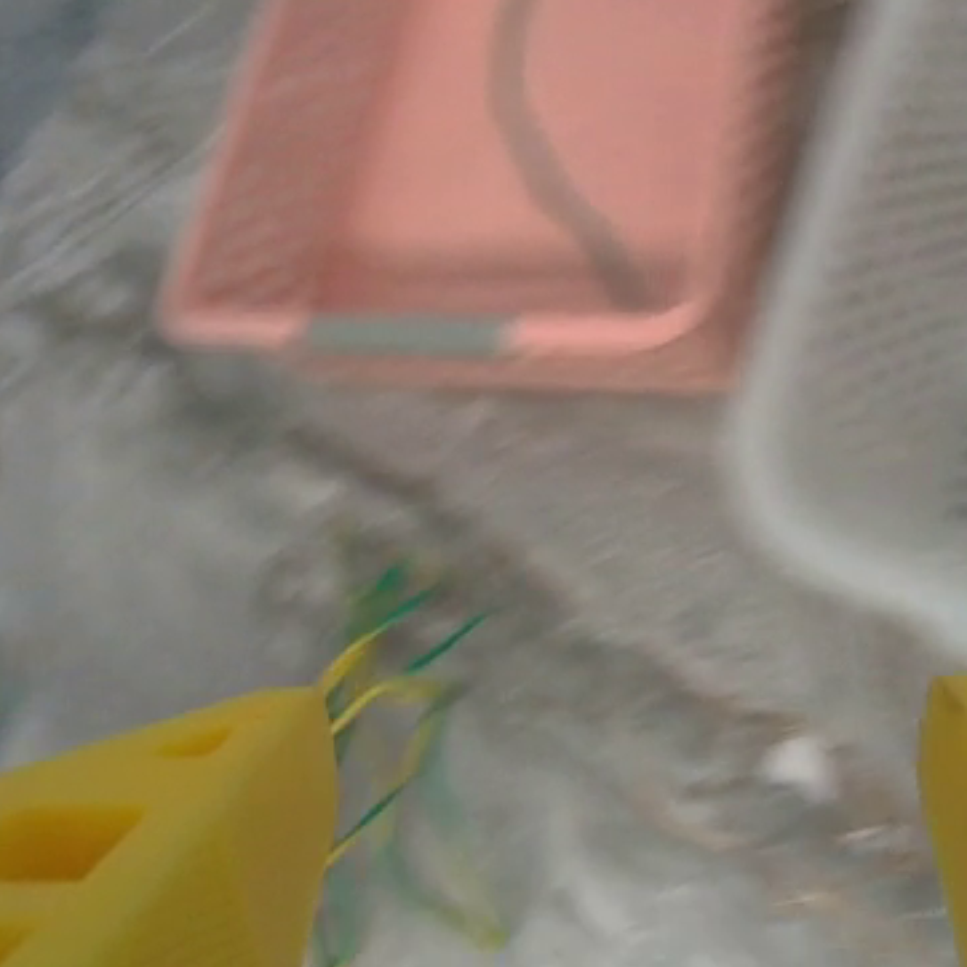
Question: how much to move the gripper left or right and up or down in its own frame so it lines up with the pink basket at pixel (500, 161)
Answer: left 50 mm, down 55 mm

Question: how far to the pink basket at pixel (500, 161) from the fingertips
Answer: approx 386 mm

